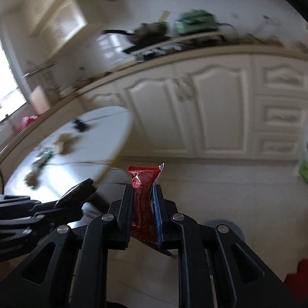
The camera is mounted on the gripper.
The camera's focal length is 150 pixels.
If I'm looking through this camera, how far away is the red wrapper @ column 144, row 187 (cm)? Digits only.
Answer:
11.6
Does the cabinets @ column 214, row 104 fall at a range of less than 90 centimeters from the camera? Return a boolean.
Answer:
True
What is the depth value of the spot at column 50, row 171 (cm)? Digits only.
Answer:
27.1
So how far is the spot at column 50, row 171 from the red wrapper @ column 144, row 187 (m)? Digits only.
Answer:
0.276
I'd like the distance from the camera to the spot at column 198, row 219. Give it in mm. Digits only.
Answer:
746
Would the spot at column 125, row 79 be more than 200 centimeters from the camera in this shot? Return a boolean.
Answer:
False
